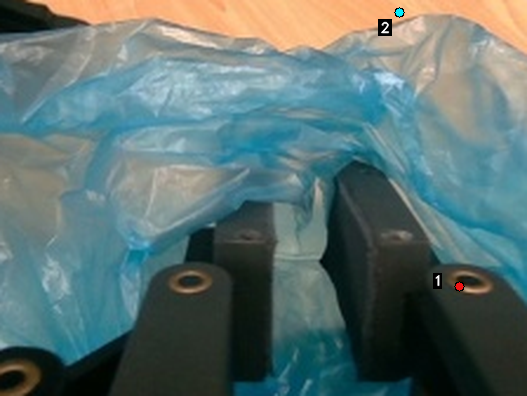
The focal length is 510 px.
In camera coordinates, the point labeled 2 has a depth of 37.9 cm.
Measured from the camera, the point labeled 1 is 7.3 cm away.
